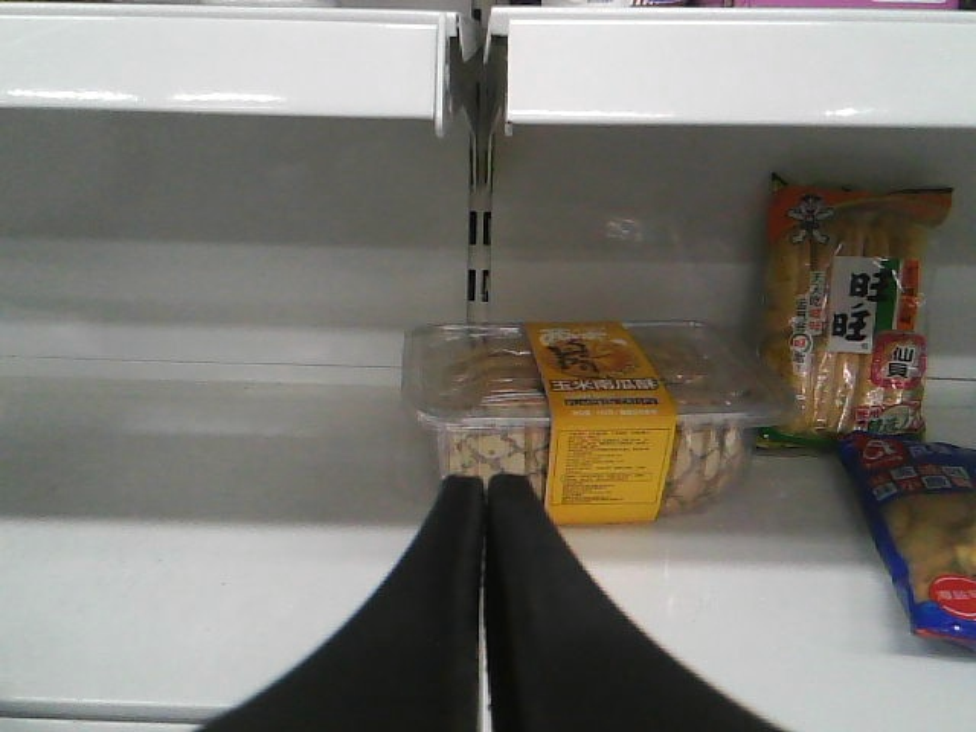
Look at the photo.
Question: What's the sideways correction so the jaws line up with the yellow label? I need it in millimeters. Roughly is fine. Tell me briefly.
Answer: Estimate: 60 mm right.

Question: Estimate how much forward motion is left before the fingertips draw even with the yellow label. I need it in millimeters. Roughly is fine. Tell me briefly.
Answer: The yellow label: 287 mm.

